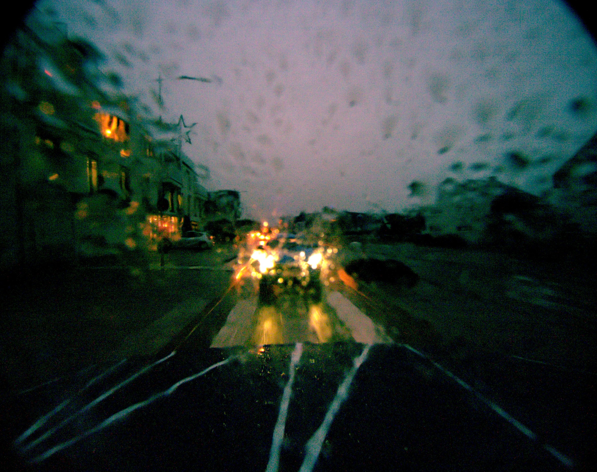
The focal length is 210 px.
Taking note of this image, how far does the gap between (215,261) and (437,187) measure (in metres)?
35.7

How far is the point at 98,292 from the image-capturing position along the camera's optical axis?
565 centimetres

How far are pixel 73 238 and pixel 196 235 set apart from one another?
837cm

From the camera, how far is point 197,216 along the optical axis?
29.5m

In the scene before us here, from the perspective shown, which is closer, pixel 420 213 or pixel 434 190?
pixel 434 190

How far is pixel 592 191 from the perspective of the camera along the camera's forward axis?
1916 centimetres

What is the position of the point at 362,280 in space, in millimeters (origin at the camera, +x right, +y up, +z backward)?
(1983, -1333, -6659)

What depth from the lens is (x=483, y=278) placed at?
7.09 m

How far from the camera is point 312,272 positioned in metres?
5.71

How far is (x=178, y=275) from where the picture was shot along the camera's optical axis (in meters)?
7.69

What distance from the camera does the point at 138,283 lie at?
6.57m

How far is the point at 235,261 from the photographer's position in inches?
463

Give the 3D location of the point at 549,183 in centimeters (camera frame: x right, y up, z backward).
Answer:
(2573, 560, -2156)

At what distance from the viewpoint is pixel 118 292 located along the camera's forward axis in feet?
18.4

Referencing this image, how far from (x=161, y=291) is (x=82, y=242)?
9004 mm

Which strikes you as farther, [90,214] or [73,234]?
[90,214]

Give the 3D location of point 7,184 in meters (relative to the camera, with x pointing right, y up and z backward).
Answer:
(-10.66, 1.96, -7.64)

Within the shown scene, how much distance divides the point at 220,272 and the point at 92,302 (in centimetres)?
393

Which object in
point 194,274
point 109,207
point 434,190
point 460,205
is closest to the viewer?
point 194,274

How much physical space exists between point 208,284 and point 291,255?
281cm

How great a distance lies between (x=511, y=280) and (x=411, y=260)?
4773mm

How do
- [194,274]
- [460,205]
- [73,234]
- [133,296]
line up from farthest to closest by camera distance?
[460,205]
[73,234]
[194,274]
[133,296]

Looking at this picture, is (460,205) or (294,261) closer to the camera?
(294,261)
